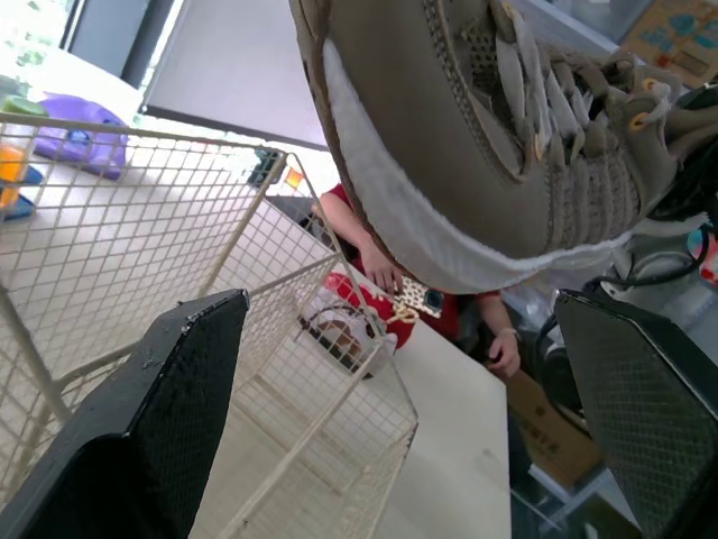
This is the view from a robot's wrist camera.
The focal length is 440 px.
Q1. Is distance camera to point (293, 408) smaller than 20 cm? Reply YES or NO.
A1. NO

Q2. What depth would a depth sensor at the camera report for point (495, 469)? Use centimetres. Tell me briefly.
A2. Maybe 58.0 cm.

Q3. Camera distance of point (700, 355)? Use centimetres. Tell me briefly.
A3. Approximately 6.6 cm.

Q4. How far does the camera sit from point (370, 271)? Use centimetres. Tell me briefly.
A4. It's about 91.9 cm away.

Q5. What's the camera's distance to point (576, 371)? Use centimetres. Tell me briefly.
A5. Roughly 9.6 cm from the viewpoint.

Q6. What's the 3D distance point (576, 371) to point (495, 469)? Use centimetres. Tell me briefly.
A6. About 55.7 cm, straight-line.

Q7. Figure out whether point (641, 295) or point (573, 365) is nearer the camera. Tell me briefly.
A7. Point (573, 365).

